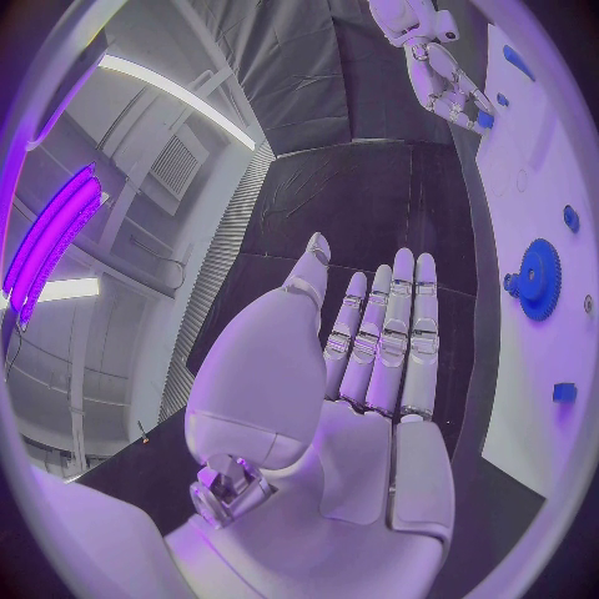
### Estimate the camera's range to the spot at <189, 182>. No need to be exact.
~142 centimeters

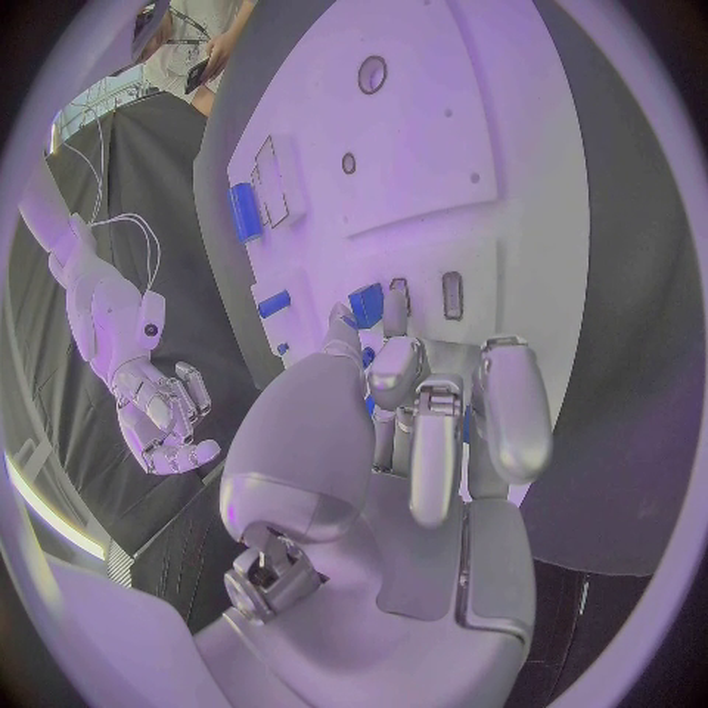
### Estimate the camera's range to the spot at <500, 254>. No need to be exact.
~9 centimeters

